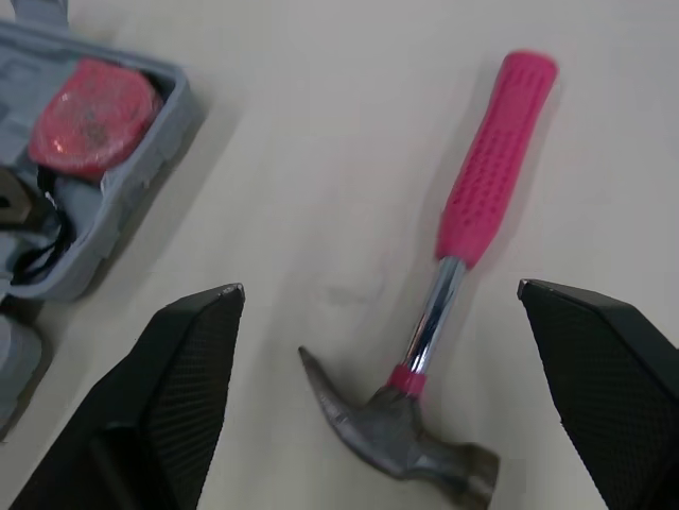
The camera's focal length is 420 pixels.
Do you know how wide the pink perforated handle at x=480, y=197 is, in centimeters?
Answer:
2.0 cm
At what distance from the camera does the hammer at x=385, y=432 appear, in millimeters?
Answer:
127 mm
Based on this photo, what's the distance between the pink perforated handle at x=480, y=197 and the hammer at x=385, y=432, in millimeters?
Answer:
90 mm
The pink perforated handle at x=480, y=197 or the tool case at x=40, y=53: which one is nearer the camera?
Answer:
the pink perforated handle
